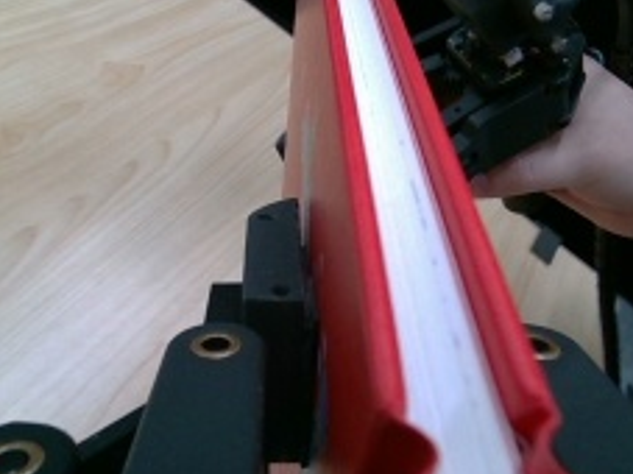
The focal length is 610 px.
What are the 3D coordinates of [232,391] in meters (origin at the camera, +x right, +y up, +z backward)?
(-0.010, -0.018, -0.068)

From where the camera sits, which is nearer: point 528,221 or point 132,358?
point 132,358

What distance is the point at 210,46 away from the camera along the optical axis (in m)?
0.500

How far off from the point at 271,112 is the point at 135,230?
0.581 feet

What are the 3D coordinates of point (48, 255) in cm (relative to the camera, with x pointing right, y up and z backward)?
(-14.5, -1.0, -31.7)

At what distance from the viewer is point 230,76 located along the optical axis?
487mm

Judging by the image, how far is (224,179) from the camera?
413mm

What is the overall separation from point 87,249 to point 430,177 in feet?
0.954

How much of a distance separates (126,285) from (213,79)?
212 millimetres

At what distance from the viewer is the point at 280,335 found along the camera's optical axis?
0.279ft

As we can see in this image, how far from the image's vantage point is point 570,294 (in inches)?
20.41

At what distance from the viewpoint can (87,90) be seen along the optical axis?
0.405m

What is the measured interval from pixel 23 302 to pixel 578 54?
0.919 ft

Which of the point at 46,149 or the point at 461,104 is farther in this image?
the point at 46,149

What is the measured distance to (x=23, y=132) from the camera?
35.8 cm

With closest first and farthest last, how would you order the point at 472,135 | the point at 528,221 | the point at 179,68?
the point at 472,135 → the point at 179,68 → the point at 528,221

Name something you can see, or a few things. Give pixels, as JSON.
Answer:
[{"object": "red book", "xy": [411, 230]}]

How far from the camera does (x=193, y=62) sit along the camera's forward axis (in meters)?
0.476
